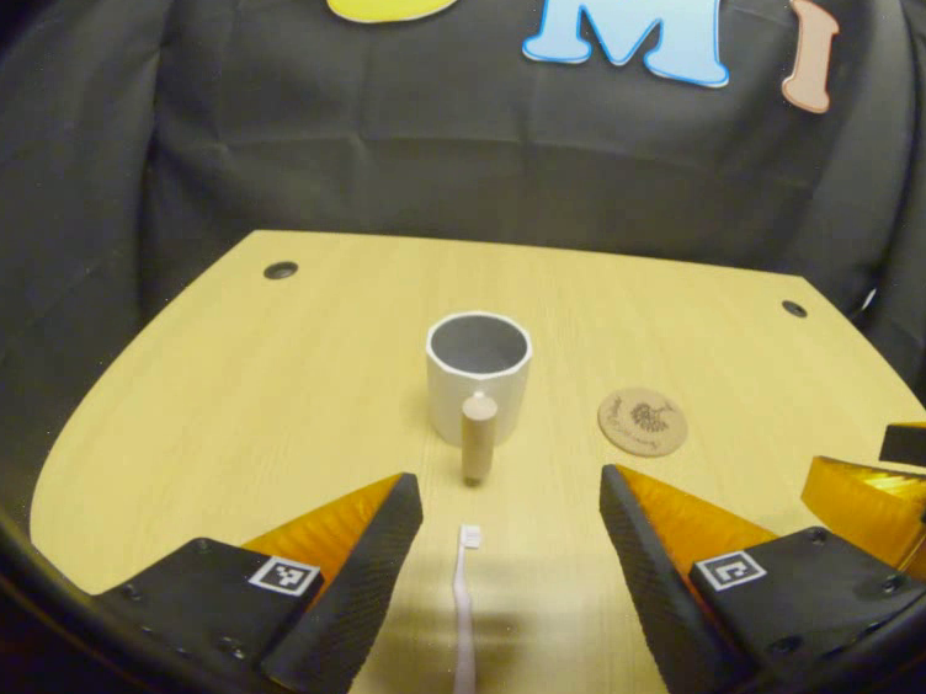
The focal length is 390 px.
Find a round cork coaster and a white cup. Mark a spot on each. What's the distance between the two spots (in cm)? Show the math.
Round cork coaster: pixel (642, 421), depth ≈ 36.6 cm
White cup: pixel (478, 341), depth ≈ 35.3 cm
Offset across the image ≈ 19.1 cm
Depth offset = 36.6 - 35.3 = 1.3 cm
Total distance = √(offset across the image² + depth offset²) = √(19.1² + 1.3²) = 19.1 cm
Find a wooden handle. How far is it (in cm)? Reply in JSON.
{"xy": [478, 412], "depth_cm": 23.8}
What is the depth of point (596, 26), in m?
0.522
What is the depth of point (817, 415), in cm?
36.4
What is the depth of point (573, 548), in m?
0.240
